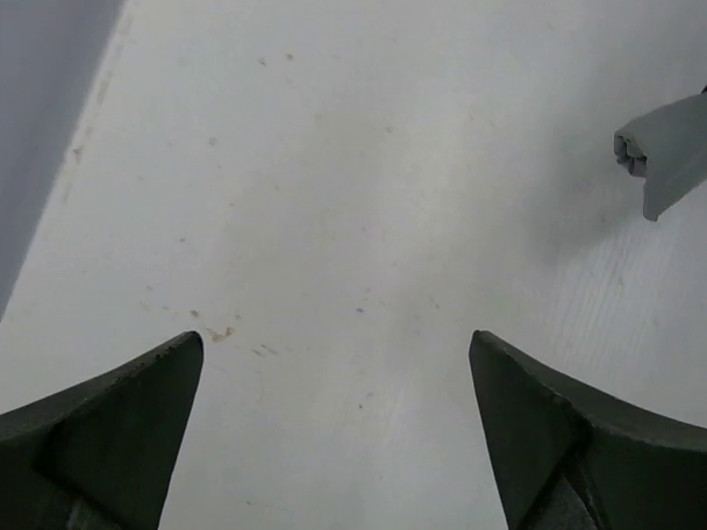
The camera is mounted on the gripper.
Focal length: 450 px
**how far away is the spot at pixel (412, 237) from the camera in this shot
Give it in cm.**
37.9 cm.

**The spot at pixel (92, 399) is how far from the spot at pixel (387, 430)? Give it in cm.**
30.0 cm.

**Taking the spot at pixel (92, 399) as the closer one, how much farther is the spot at pixel (299, 377)? Give it in cm.**
29.2 cm.

**Estimate the camera's range to the spot at pixel (106, 217). Give it in cm.**
44.8 cm.

